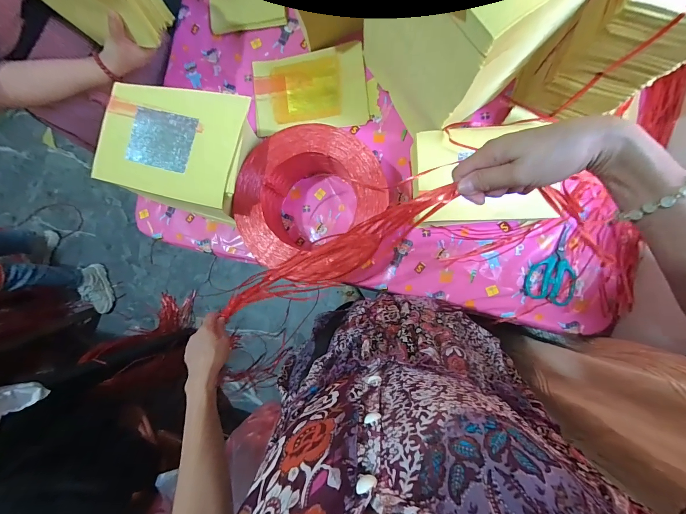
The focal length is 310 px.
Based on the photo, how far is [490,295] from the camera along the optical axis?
59.2 cm

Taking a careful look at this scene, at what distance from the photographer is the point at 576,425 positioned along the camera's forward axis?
396 millimetres

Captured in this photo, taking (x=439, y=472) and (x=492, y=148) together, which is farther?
(x=492, y=148)

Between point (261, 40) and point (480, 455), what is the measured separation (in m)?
0.795

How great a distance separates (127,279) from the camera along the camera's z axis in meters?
1.439

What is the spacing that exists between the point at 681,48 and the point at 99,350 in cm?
147.7

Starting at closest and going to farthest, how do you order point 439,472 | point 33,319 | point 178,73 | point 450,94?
point 439,472 → point 450,94 → point 178,73 → point 33,319

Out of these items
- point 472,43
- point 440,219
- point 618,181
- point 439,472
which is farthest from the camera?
point 440,219

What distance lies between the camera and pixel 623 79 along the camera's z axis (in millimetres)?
445

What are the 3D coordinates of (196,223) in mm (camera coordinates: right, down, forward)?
(-316, -72, 658)

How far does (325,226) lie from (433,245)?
220 mm

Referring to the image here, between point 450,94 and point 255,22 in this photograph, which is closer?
point 450,94

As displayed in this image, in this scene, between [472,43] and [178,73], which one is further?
[178,73]

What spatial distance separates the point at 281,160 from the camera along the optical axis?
0.530 m

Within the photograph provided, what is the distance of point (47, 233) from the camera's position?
4.675 feet

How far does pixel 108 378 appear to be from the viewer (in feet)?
3.084

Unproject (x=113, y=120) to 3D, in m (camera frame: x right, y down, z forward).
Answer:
(-0.372, -0.221, 0.496)

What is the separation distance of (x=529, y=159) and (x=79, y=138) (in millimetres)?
898

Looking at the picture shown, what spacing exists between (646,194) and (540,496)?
23.8cm

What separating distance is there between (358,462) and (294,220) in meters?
0.502

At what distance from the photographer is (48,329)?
1.265 meters

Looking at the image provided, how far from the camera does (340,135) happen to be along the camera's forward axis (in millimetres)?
531

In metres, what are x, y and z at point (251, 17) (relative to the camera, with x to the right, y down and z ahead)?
(-0.196, -0.511, 0.652)
